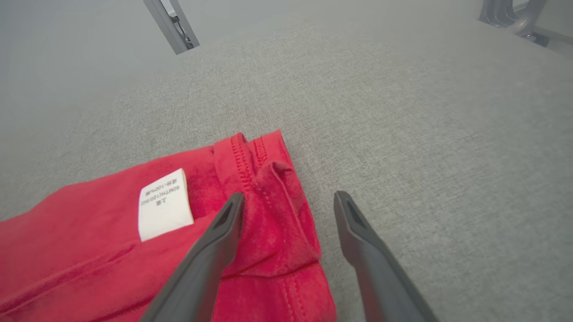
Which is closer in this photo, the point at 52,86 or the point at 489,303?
the point at 489,303

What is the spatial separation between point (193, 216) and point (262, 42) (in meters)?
0.22

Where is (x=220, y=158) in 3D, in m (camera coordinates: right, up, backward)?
(-0.037, 0.011, -0.123)

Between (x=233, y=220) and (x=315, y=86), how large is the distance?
13.0 centimetres

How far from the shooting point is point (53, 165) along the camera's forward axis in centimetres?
19.2

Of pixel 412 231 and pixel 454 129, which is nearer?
pixel 412 231

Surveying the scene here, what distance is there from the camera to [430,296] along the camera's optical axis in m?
0.08

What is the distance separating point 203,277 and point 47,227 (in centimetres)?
12.6

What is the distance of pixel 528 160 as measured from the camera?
0.349 ft

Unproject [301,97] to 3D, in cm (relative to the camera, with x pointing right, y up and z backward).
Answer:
(1.1, 6.1, -16.6)

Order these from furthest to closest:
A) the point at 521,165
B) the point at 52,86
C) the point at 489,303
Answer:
the point at 52,86 > the point at 521,165 > the point at 489,303

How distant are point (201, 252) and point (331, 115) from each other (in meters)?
0.12

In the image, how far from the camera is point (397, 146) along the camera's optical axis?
127mm

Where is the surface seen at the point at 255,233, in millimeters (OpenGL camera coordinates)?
(-14, -25, -99)

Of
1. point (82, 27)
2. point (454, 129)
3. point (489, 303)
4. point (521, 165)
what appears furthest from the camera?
point (82, 27)

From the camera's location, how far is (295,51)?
21.5 centimetres

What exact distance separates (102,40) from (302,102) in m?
0.66

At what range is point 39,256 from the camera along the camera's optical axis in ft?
0.36

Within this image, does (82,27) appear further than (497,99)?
Yes

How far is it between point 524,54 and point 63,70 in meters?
0.87

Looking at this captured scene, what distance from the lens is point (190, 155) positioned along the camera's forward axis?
0.13 metres

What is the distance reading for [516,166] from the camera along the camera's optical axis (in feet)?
0.35

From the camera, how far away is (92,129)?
215 mm
